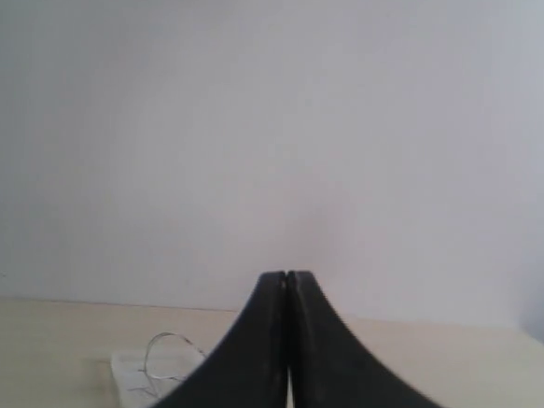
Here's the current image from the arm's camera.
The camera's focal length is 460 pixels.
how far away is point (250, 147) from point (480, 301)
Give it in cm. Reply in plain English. Around 64.0 cm.
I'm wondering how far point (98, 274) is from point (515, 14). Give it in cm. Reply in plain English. Roughly 81.8 cm.
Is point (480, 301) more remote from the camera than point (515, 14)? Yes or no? yes
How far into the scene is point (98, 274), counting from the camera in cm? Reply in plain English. Somewhere near 68.8 cm.
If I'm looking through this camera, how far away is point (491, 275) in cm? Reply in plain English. Somewhere near 99.2 cm.
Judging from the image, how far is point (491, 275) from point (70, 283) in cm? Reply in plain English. Approximately 82.3 cm.
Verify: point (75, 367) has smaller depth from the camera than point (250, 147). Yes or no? yes
